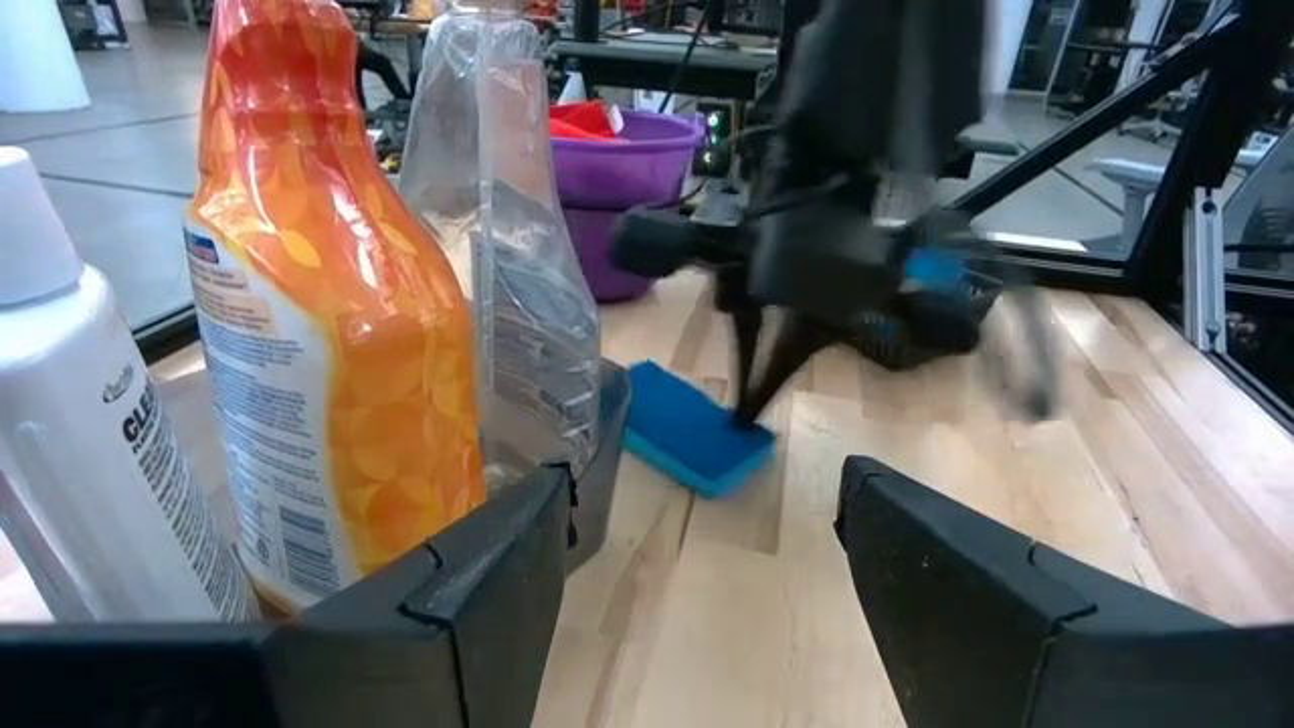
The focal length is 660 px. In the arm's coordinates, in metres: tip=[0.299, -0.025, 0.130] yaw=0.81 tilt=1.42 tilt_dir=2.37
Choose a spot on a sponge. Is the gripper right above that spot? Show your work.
Sponge: pixel (694, 429)
Where the gripper would land: below the picture
Error right in the picture ≈ 0.023 m
Error up in the picture ≈ 0.225 m
Picture right, in the arm's axes = (cos(yaw), sin(yaw)) = (cos(0.81), sin(0.81)) = (0.689, 0.724)
Picture up, in the arm's axes = (-sin(yaw), cos(yaw)) = (-0.724, 0.689)
Move = error right × picture right + error up × picture up = 0.023 × (0.689, 0.724) + 0.225 × (-0.724, 0.689) = (-0.147, 0.172) m
New position = tip + move = (0.299, -0.025) + (-0.147, 0.172) = (0.152, 0.147) m
Length of the move = √((-0.147)² + 0.172²) = 0.226 m
Lined up (within 0.02 m)? 0.226 ≥ 0.02, so no
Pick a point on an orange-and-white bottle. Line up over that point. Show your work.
Orange-and-white bottle: pixel (324, 304)
Where the gripper would land: below the picture
Error right in the picture ≈ -0.103 m
Error up in the picture ≈ 0.087 m
Picture right, in the arm's axes = (cos(yaw), sin(yaw)) = (cos(0.81), sin(0.81)) = (0.689, 0.724)
Picture up, in the arm's axes = (-sin(yaw), cos(yaw)) = (-0.724, 0.689)
Move = error right × picture right + error up × picture up = -0.103 × (0.689, 0.724) + 0.087 × (-0.724, 0.689) = (-0.134, -0.015) m
New position = tip + move = (0.299, -0.025) + (-0.134, -0.015) = (0.165, -0.040) m
Length of the move = √((-0.134)² + (-0.015)²) = 0.135 m
Lined up before the move (within 0.02 m)? 0.135 ≥ 0.02, so no
